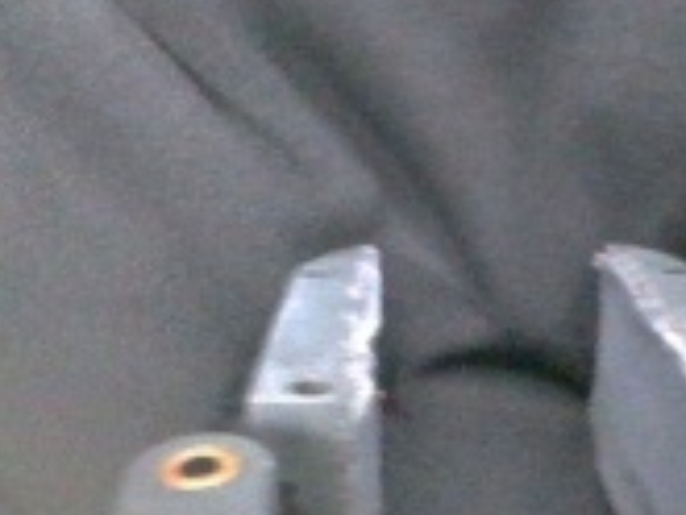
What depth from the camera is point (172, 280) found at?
0.131 metres

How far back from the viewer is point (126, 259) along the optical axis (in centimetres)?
13.1

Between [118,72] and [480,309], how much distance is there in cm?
6.2

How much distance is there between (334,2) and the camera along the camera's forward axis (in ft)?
0.395

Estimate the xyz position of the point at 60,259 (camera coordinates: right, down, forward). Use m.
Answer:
(-0.039, 0.000, 0.129)

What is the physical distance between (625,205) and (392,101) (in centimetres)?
3.5

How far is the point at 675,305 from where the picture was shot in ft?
0.300

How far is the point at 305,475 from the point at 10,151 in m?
0.075

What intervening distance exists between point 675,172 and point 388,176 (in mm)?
40

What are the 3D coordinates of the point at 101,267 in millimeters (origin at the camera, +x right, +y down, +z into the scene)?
(-34, 2, 130)

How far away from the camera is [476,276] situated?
0.420ft

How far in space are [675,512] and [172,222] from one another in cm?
7.9

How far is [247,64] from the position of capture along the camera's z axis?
13.2 cm

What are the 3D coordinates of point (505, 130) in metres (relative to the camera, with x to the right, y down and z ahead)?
(0.022, -0.017, 0.122)

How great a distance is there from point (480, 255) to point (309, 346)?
0.044 m

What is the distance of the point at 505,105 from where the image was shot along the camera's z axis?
0.121 meters

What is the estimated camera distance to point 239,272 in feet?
0.429

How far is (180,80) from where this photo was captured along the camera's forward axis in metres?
0.133
